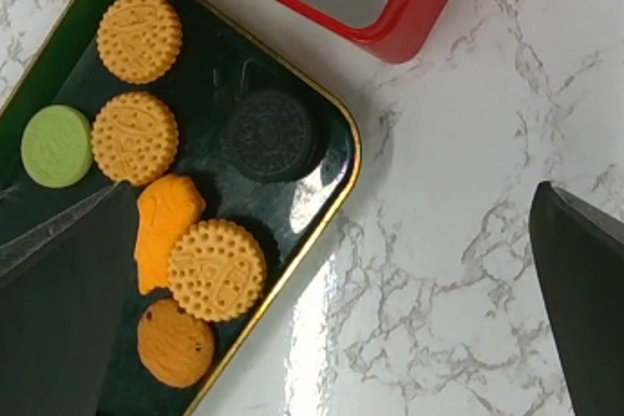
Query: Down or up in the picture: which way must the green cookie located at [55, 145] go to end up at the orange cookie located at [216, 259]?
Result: down
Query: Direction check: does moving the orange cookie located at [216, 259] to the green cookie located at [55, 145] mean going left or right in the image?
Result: left
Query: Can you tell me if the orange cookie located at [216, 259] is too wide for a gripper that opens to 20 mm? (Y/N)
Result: Y
